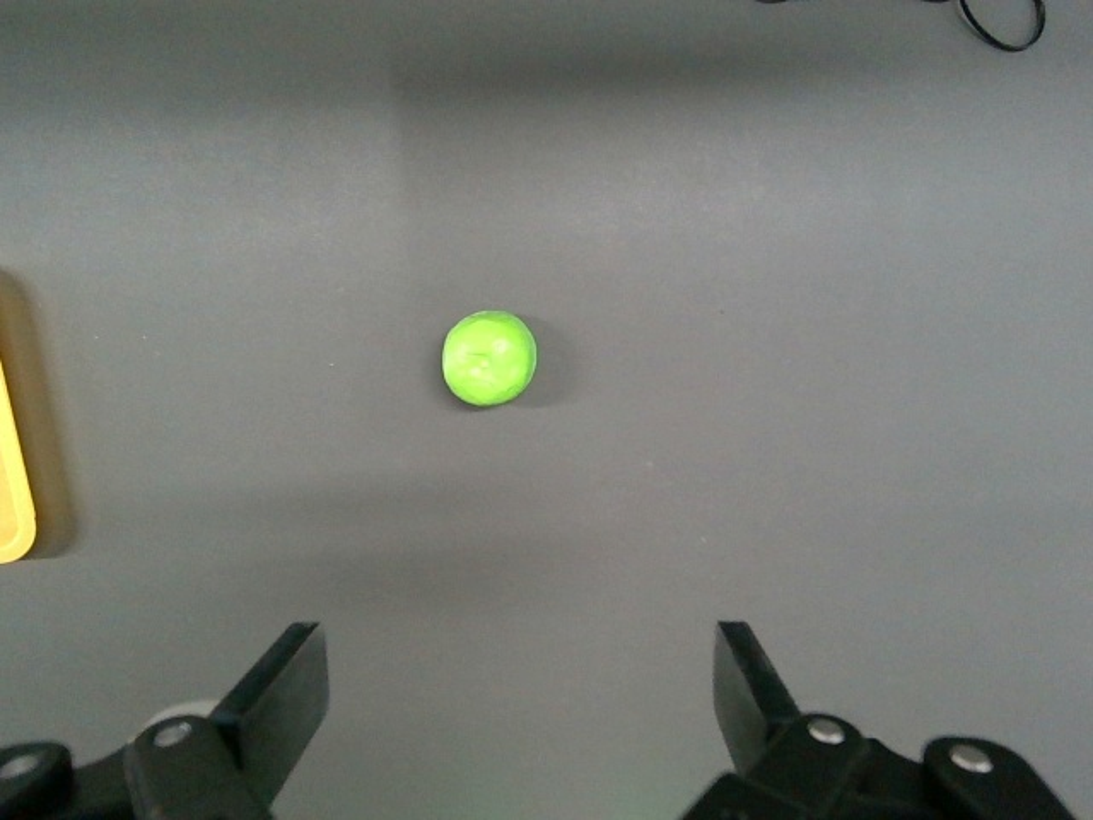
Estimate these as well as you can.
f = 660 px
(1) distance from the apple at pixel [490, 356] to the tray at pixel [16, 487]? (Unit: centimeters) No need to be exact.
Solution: 44 cm or so.
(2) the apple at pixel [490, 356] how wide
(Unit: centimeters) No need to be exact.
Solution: Around 8 cm, I'd say.
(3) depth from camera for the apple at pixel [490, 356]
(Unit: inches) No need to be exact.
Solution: That's 20 in.
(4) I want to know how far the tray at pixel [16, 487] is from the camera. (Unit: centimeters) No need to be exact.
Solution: The tray at pixel [16, 487] sits about 57 cm away.
